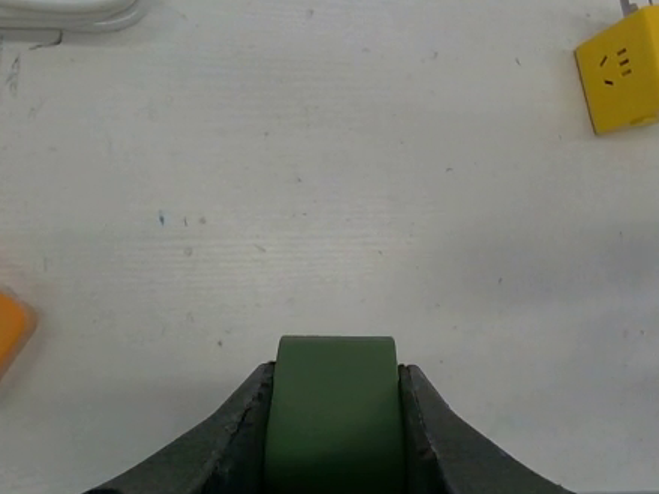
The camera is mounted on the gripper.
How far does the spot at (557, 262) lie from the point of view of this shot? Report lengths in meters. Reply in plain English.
The depth of the spot at (557, 262) is 0.348 meters.

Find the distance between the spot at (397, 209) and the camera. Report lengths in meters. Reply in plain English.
Along the camera's viewing axis, the spot at (397, 209) is 0.317 meters out.

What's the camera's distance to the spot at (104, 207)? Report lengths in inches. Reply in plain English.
The range from the camera to the spot at (104, 207) is 10.6 inches.

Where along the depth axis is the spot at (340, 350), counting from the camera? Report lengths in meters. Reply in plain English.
In this image, the depth of the spot at (340, 350) is roughly 0.134 meters.

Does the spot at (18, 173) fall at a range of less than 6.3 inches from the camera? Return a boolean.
False

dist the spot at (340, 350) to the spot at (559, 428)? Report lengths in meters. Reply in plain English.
In the real scene, the spot at (340, 350) and the spot at (559, 428) are separated by 0.255 meters, point to point.

